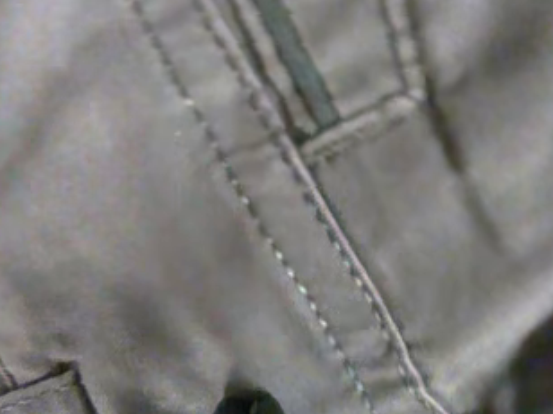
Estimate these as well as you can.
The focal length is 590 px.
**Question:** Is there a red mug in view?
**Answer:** No, there's no red mug in view.

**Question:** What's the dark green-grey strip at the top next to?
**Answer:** It's next to a stitched seam on the greyish fabric.

**Question:** distance between the grey shorts seen at column 216, row 133 and the surface at column 462, row 18, in cm?
**Answer:** 4 centimetres

**Question:** From the camera, how far is the surface at column 358, row 61, in cm?
**Answer:** 8 centimetres

**Question:** Determine whether the grey shorts seen at column 216, row 133 is positioned at a distance of less than 4 centimetres from the camera. Return a boolean.
**Answer:** False

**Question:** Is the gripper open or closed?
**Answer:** Can't tell, the jaws aren't clearly visible in this shot.

**Question:** What's the camera's distance to the surface at column 496, row 11, in cm?
**Answer:** 8 centimetres

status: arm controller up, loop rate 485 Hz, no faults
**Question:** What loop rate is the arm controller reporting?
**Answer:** It's reporting a loop rate of 485 Hz.

